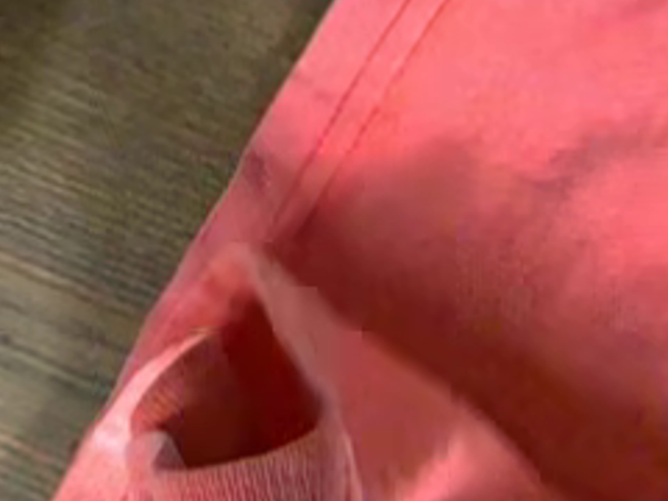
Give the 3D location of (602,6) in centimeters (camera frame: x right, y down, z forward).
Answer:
(5.3, -4.9, 18.8)

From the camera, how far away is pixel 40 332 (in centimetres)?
18.2

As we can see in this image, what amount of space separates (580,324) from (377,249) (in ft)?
0.150

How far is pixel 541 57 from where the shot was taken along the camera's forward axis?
187 millimetres

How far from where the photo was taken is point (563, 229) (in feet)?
0.624

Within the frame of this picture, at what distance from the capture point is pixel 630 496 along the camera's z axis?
0.194 metres

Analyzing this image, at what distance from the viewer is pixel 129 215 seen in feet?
0.599

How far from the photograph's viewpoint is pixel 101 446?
180mm

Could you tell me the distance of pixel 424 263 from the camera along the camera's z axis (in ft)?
0.613

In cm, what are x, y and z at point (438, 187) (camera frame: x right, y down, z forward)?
(2.1, -1.2, 18.7)

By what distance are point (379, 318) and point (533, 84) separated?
5.6 cm

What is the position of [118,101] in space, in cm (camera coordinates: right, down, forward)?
(-4.4, -3.0, 18.1)

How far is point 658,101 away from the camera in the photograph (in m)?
0.190

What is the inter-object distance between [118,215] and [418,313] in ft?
0.212

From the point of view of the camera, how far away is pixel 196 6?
0.181 meters

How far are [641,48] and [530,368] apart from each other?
0.069m

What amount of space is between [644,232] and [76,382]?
12.2 cm

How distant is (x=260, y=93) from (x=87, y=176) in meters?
0.039
